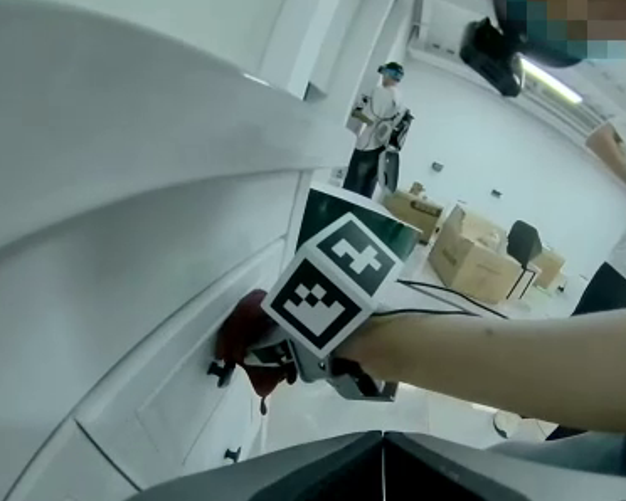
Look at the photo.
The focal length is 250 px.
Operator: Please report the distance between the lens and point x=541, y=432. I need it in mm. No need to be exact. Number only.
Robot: 786
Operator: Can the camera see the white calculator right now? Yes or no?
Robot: No.
